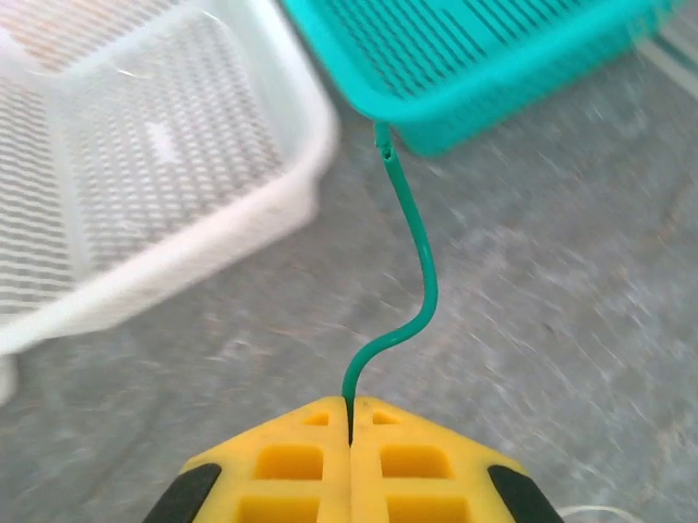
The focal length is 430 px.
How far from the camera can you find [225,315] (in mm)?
305

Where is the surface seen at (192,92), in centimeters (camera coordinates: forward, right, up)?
(37.7, -14.3, 14.8)

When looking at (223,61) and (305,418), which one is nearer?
(305,418)

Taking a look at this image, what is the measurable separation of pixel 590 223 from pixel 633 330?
0.227 feet

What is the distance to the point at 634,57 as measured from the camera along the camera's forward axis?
30.0cm

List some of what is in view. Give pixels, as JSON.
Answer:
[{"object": "green wire", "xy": [429, 274]}]

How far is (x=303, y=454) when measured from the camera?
0.071 m

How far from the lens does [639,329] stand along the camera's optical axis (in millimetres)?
244

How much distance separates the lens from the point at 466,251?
28.2 cm

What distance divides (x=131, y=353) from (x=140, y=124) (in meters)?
0.203

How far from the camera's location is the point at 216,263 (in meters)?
0.294

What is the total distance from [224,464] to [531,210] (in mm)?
264

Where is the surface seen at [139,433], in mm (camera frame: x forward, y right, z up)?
(291, -148, -121)

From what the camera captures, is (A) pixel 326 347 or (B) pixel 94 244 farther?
(B) pixel 94 244

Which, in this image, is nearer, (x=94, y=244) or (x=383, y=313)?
(x=383, y=313)

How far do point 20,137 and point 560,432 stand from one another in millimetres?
461

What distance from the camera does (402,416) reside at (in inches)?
3.14

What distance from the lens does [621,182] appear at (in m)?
0.273
